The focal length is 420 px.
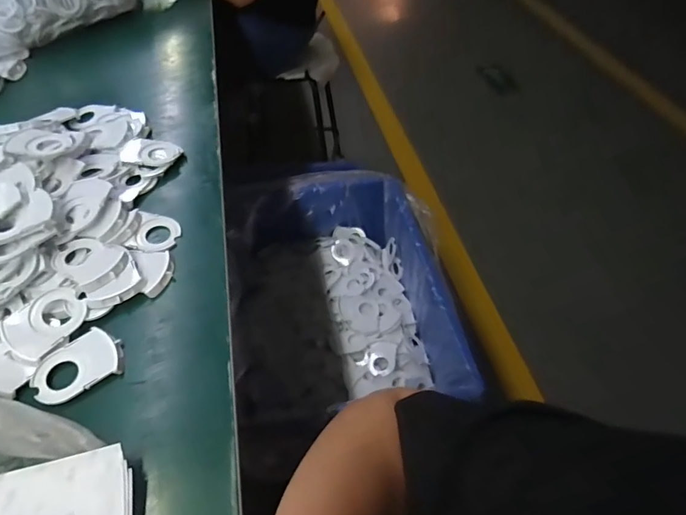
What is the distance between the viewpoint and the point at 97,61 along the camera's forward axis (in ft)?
2.839

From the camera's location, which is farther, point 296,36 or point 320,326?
point 296,36

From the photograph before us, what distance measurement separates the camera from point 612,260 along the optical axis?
4.621 feet

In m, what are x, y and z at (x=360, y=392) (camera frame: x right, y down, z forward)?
(0.029, 0.253, 0.787)

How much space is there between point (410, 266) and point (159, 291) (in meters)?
0.582

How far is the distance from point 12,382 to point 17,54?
0.660m

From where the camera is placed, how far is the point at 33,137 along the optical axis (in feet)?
1.599

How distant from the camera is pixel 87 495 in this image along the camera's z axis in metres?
0.291

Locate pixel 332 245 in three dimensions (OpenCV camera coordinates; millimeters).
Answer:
(-29, -27, 1023)

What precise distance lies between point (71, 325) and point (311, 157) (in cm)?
118.3

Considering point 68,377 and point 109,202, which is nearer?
point 68,377

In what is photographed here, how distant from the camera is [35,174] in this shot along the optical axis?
45.2 cm

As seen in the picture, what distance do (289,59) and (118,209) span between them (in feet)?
3.431

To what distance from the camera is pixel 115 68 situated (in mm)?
892

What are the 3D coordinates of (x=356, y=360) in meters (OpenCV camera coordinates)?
(0.024, 0.211, 0.854)

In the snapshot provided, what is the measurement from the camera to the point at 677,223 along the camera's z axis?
1.221m

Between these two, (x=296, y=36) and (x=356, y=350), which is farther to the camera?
(x=296, y=36)

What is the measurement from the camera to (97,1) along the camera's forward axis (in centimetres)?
77.6

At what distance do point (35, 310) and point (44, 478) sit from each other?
161 millimetres

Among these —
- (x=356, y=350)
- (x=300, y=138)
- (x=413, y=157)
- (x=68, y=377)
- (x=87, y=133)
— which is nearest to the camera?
(x=68, y=377)

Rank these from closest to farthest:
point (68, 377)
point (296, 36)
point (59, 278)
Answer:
point (68, 377) < point (59, 278) < point (296, 36)

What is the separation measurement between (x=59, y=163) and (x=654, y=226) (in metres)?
1.428

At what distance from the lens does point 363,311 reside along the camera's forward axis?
89.8 centimetres
